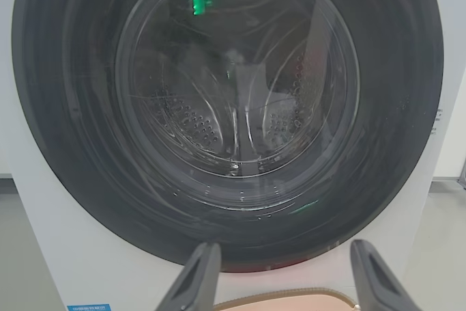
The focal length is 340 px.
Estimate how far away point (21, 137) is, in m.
0.37
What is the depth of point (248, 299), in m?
0.52
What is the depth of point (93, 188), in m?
0.39
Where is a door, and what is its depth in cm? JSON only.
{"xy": [228, 89], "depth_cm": 42.0}
